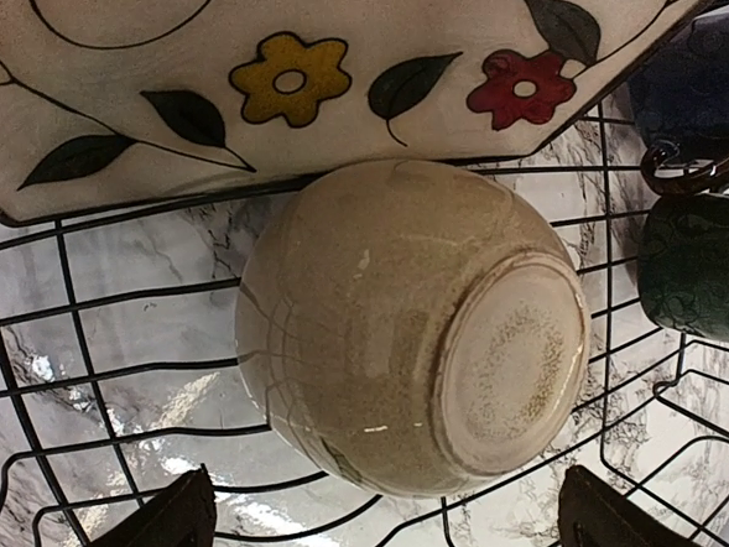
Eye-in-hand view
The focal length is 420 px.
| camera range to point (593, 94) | 127 mm. |
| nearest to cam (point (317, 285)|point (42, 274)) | Point (317, 285). |
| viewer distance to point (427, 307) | 87 mm. |
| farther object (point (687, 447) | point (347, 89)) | Point (687, 447). |
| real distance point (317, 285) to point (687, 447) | 460 mm. |
